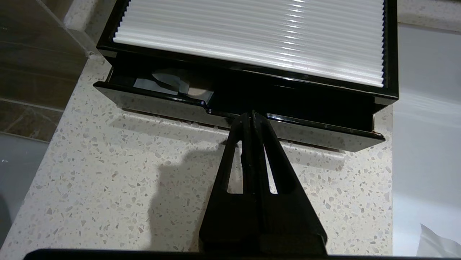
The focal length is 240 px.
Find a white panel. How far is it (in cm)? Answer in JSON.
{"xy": [252, 36], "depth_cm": 17.0}
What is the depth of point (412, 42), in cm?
28.1
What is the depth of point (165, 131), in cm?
21.9
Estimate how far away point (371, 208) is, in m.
0.200
